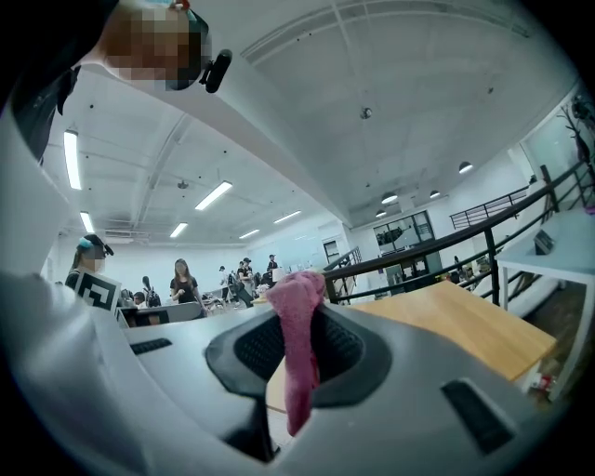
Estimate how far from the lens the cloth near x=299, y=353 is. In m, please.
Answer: 0.075 m
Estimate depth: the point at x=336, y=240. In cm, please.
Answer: 547.4 cm
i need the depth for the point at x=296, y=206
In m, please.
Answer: 5.870 m
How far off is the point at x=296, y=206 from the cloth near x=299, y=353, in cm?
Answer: 592.9 cm
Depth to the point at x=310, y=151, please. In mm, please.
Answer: 2932 mm
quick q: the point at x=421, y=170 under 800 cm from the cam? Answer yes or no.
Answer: yes
